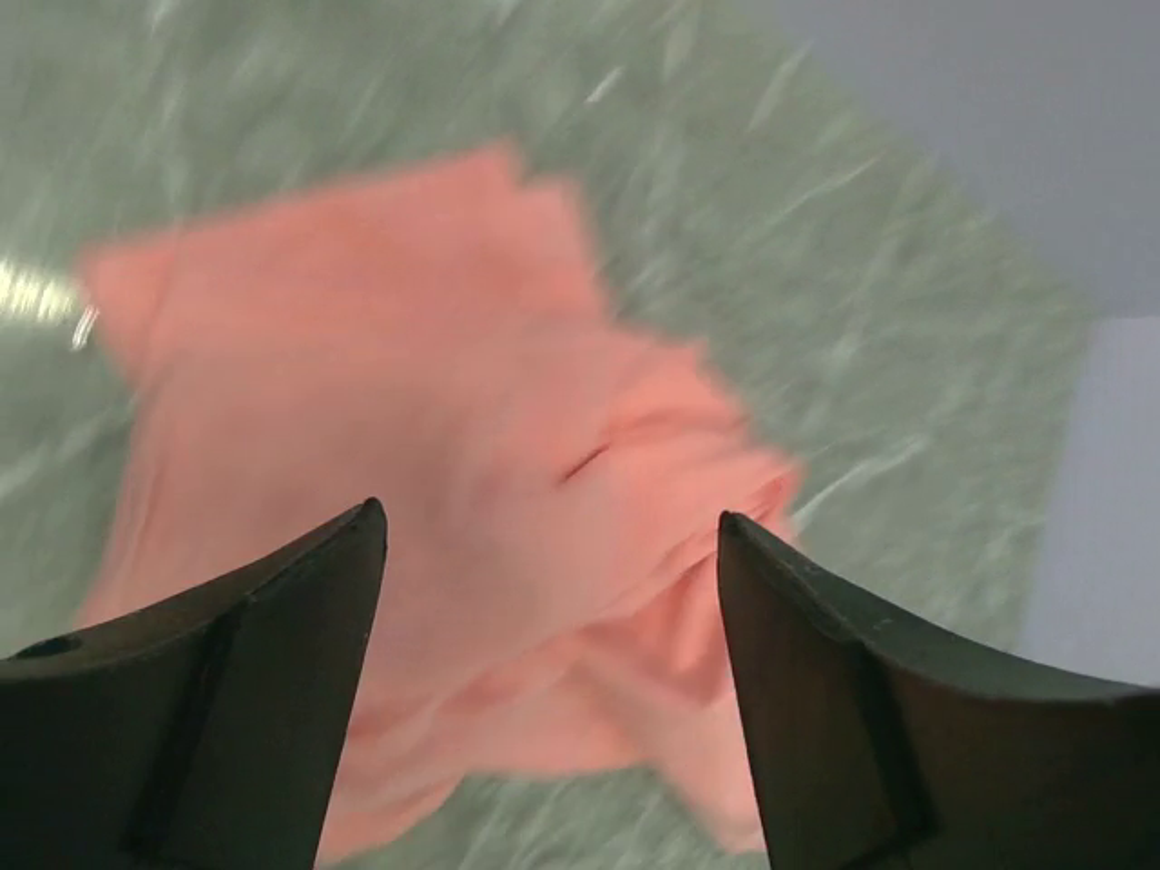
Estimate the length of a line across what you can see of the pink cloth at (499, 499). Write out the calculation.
Actual size: about 32.3 cm
Opposite edges: (119, 509), (793, 492)
Apparent size = sqrt((793 - 119)^2 + (509 - 492)^2) = 674 px
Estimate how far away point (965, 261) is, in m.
0.563
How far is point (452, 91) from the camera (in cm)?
31.0
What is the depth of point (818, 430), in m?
0.478
